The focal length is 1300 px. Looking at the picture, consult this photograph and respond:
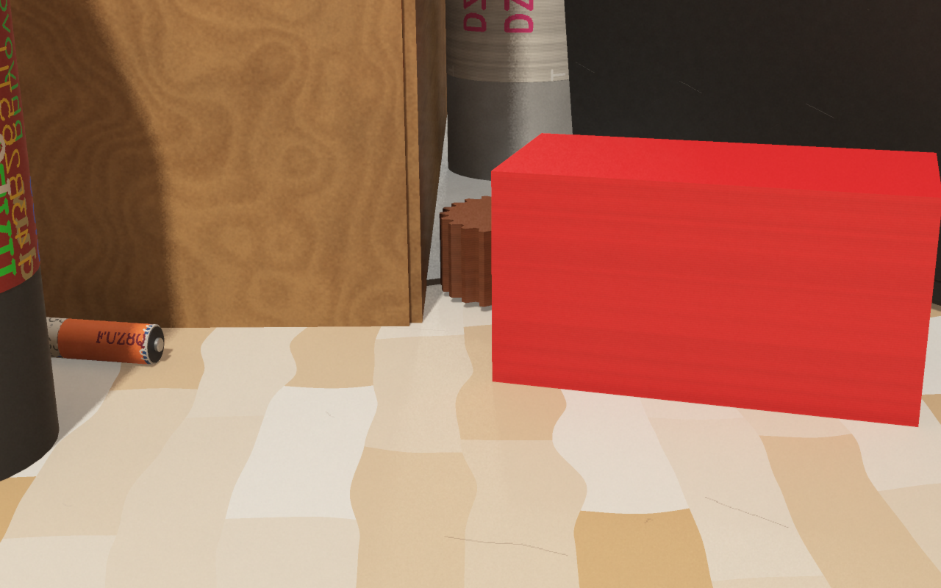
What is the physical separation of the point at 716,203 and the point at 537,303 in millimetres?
50

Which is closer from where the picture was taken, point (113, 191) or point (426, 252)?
point (113, 191)

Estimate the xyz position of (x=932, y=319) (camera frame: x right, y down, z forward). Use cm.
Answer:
(13.0, 0.7, 36.6)

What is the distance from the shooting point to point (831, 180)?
296 mm

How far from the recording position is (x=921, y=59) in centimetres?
35.1

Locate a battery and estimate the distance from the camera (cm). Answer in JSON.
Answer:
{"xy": [105, 340], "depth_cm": 33.4}

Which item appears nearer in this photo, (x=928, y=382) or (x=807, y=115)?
(x=928, y=382)

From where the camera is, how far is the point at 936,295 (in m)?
0.370

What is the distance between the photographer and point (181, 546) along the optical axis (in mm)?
247

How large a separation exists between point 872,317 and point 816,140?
11.3cm

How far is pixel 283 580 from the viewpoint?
235 millimetres

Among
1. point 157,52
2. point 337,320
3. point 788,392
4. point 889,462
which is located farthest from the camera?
point 337,320

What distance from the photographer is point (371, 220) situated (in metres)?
0.355

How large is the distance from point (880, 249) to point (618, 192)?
59mm

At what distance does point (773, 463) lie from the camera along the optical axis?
279 millimetres

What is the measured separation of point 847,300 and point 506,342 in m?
0.081

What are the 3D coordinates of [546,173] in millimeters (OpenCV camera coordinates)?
(18, -28, 305)

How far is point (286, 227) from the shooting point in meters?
0.356
